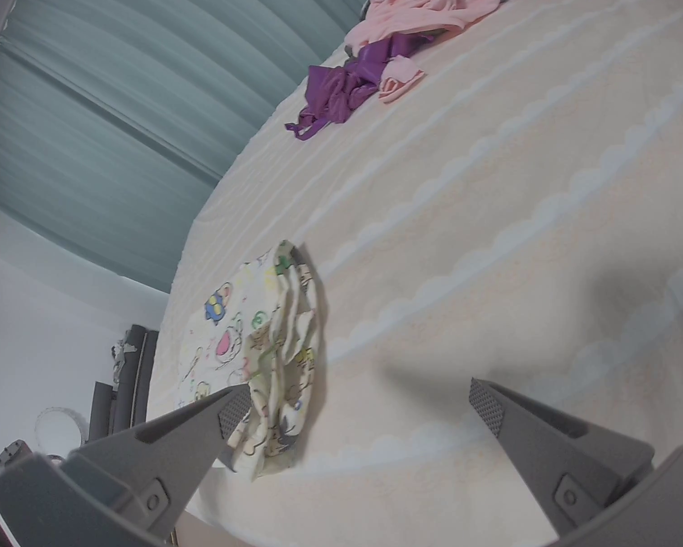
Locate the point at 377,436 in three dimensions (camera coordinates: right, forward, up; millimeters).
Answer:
(21, 120, -96)

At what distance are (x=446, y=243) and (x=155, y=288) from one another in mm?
2766

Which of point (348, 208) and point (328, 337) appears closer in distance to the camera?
point (328, 337)

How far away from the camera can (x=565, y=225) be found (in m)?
0.091

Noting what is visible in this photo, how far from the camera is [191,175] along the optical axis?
1.380 metres

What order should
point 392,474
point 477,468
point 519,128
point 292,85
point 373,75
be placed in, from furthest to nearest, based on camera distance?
point 292,85 → point 373,75 → point 519,128 → point 392,474 → point 477,468

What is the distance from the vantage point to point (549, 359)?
79mm

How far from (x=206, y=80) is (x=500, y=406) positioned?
1681 millimetres

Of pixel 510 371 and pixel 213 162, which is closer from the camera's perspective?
pixel 510 371

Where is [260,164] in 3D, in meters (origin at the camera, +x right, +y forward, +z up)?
(-0.234, 0.611, 0.309)

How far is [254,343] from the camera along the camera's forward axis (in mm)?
186

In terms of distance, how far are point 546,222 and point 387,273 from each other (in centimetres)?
10.7

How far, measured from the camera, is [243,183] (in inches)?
25.78

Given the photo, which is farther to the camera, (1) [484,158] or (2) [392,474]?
(1) [484,158]

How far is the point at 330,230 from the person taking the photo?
0.234 metres

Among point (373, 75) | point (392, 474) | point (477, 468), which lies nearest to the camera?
point (477, 468)

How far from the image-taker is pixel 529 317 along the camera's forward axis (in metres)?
0.092

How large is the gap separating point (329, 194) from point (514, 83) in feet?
0.727

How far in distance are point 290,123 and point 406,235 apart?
46.0 cm

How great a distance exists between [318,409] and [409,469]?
0.079m

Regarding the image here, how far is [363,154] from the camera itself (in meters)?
0.248

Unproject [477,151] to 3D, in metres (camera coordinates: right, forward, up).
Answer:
(0.102, 0.147, 0.092)

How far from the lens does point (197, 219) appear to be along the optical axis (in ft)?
3.987
